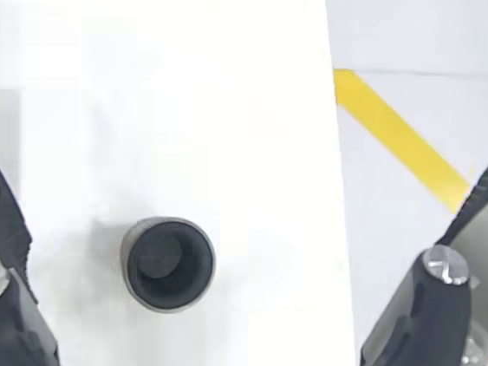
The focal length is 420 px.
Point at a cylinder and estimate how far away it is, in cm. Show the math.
Location: (169, 265)
Edge pixels: (120, 264), (213, 264)
Size in pixels = 213 − 120 = 93 px
Physical size ≈ 5.1 cm
Depth = focal length × physical size / size in pixels = 420 × 5.1 / 93 = 23.0 cm
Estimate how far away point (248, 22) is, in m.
0.334
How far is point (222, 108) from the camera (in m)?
0.317
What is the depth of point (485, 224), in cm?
8.0
